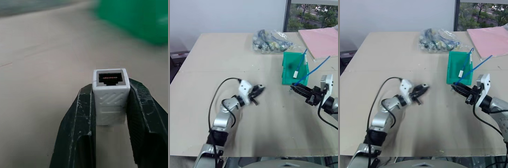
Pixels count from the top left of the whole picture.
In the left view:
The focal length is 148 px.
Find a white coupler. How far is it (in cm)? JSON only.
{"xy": [110, 100], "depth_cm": 8.2}
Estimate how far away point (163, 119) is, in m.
0.06
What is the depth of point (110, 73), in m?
0.09
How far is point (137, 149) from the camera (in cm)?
6.5
